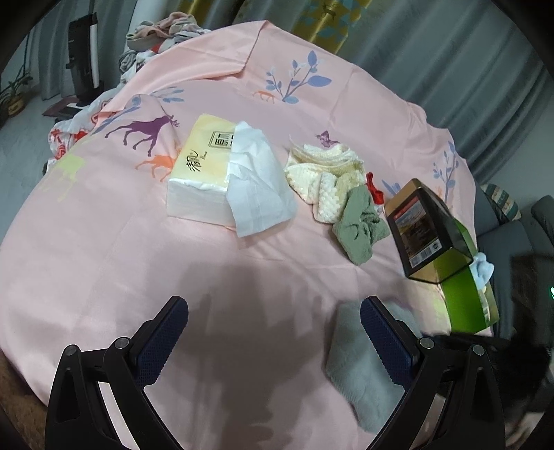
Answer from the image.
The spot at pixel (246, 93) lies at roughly 16.0 in from the camera.
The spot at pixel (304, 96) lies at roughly 18.8 in from the camera.
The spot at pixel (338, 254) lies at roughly 9.6 in from the camera.
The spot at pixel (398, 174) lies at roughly 20.7 in from the camera.
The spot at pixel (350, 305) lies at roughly 7.9 in from the camera.
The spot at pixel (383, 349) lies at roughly 3.1 in from the camera.
